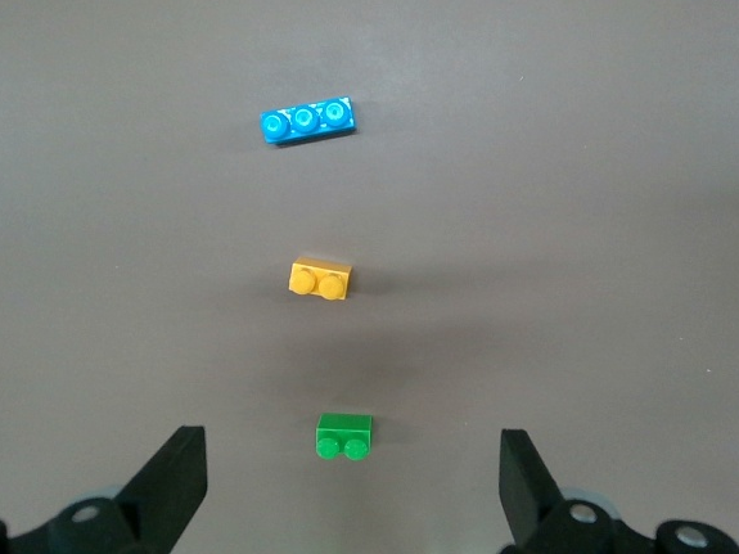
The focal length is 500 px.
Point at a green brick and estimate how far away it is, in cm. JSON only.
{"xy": [345, 435], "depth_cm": 58.0}
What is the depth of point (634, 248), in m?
0.578
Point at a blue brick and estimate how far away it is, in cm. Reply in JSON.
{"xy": [296, 124], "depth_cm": 50.7}
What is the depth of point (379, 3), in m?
0.528
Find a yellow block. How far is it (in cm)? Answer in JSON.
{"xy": [324, 278], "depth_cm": 53.8}
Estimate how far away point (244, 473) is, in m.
0.632
